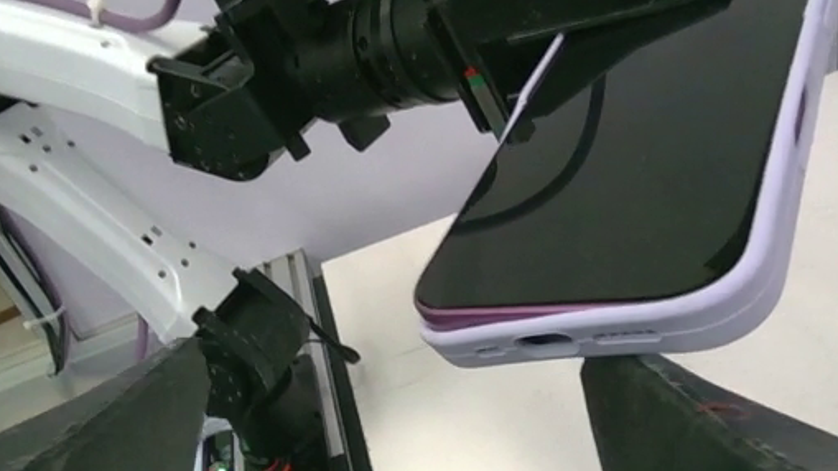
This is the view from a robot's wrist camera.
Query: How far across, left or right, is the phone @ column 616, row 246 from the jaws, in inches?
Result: 1.6 inches to the right
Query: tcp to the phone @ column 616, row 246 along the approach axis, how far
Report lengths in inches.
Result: 0.2 inches
